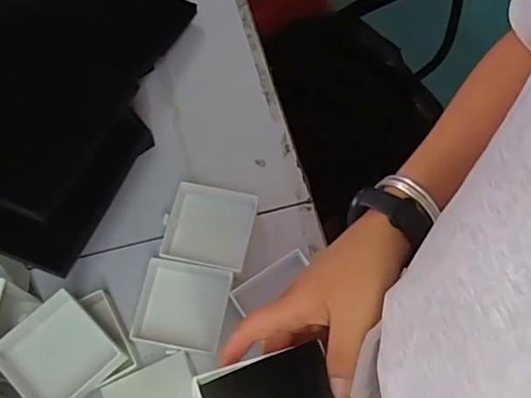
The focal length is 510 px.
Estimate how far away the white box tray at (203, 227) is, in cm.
55.7
